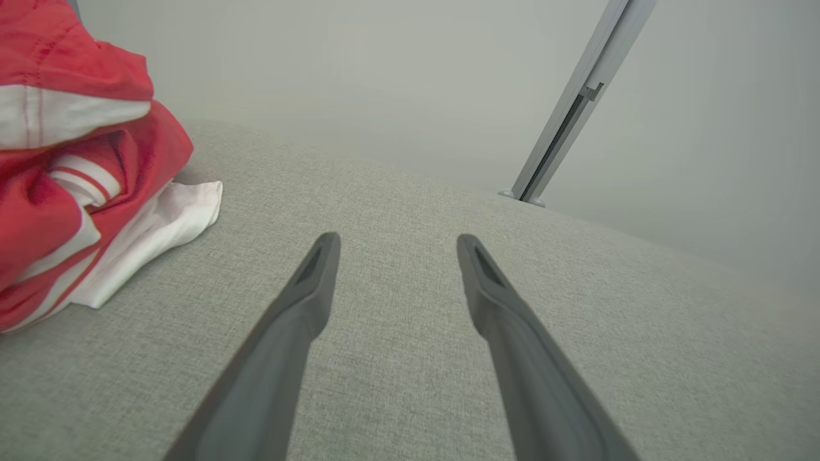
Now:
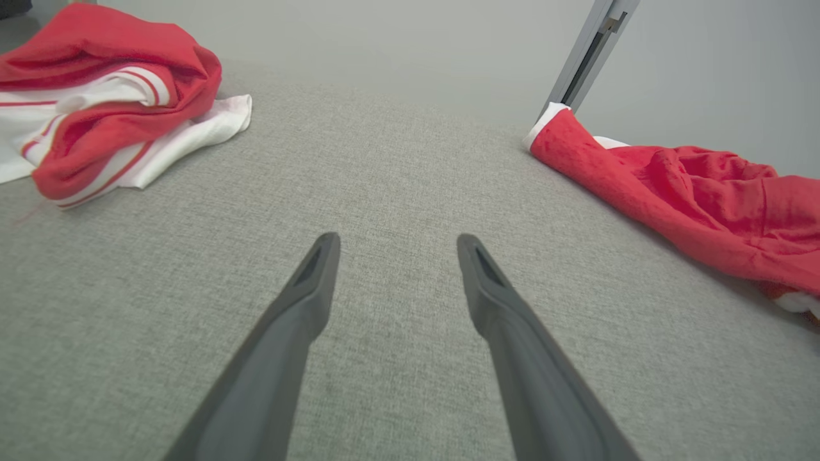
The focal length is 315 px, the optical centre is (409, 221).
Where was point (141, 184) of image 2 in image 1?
[97, 304]
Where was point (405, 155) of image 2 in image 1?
[378, 252]
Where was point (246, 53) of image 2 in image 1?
[233, 100]
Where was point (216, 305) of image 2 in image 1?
out of view
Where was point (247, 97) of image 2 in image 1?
[218, 184]
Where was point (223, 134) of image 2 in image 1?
[189, 235]
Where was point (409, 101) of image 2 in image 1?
[388, 178]
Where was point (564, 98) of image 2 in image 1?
[543, 158]
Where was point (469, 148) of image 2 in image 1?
[444, 239]
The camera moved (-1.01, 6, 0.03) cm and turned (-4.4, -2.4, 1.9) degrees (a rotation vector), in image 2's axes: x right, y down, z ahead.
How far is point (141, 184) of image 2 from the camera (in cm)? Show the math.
Same point in image 1: (97, 304)
Lens distortion: too large to triangulate
Estimated depth ≈ 17.7 cm
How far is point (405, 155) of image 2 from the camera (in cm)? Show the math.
Same point in image 1: (378, 252)
Lens distortion: small
With the camera's turn undone = (378, 252) rotated by (4.4, 2.4, -1.9) degrees = (392, 228)
Parallax in y = 228 − 155 = 73 px
Pixels from centre = 228 − 221 = 7 px
Depth = (focal length × move down − pixels from centre × move ahead) ÷ parallax = (315 × 6 − 7 × 0.03) ÷ 73 = (1890 − 0.21) ÷ 73 = 1889.79 ÷ 73 = 25.9 cm
